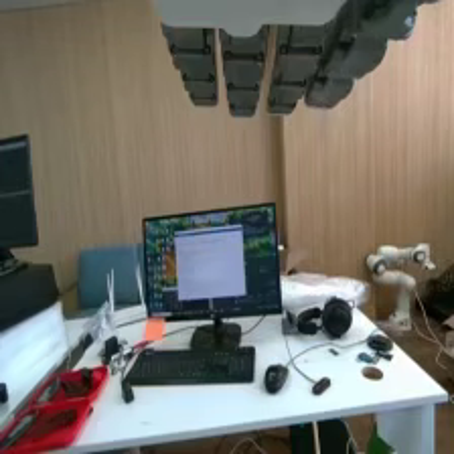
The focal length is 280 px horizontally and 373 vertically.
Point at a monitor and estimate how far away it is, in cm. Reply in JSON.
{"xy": [211, 262], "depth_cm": 111.5}
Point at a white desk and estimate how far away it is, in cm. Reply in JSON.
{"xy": [203, 416], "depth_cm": 78.1}
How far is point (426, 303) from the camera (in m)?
2.872
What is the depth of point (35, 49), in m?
2.719
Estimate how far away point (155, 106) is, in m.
2.787
